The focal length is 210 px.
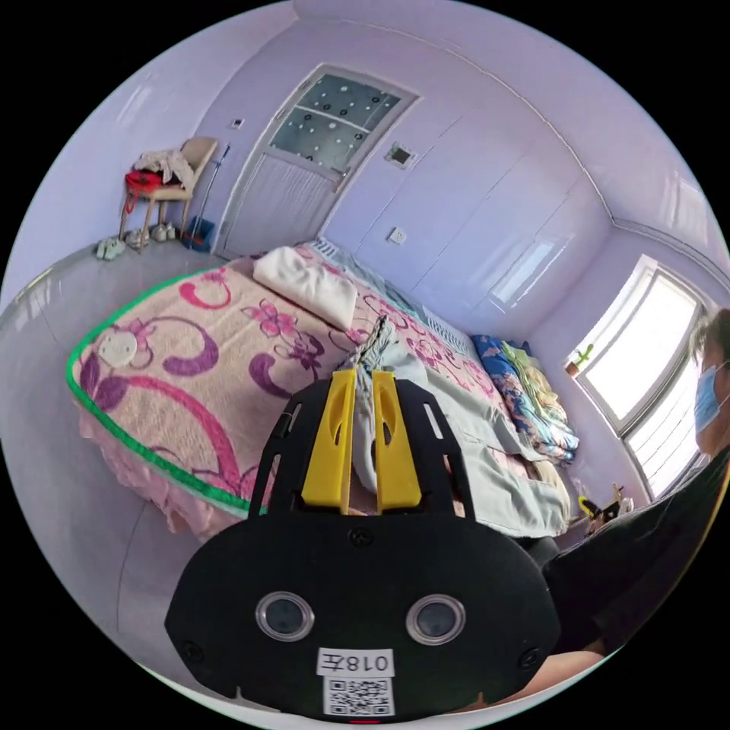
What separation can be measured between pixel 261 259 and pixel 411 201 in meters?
1.60

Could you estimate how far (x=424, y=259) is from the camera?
70.45 inches

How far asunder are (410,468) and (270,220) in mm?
2343

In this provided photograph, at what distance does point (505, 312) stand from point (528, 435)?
1489mm

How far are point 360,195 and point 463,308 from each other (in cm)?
147.1

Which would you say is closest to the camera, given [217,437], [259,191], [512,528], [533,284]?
[217,437]

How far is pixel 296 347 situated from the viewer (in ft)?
1.69

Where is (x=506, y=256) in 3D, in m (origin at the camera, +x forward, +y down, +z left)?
(1.660, -1.125, -1.371)

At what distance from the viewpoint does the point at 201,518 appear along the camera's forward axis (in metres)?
0.26

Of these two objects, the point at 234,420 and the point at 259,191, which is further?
the point at 259,191

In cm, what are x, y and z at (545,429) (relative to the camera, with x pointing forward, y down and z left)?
(110.5, 39.0, -119.6)

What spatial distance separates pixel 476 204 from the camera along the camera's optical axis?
1.42 metres

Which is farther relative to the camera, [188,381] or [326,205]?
[326,205]

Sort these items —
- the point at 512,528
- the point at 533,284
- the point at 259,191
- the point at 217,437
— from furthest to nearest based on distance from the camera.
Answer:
the point at 533,284 > the point at 259,191 > the point at 512,528 > the point at 217,437

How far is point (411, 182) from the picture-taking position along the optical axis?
1383 mm

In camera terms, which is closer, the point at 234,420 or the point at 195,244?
the point at 234,420

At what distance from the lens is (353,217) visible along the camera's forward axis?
5.252 ft

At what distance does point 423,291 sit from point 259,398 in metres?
1.97

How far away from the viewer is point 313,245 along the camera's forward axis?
1284mm

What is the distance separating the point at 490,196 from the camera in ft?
4.41

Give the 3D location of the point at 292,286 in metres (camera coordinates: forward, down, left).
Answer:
(0.614, -0.265, 0.235)

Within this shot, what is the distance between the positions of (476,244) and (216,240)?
2645 mm

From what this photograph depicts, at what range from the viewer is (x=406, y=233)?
1.67 m
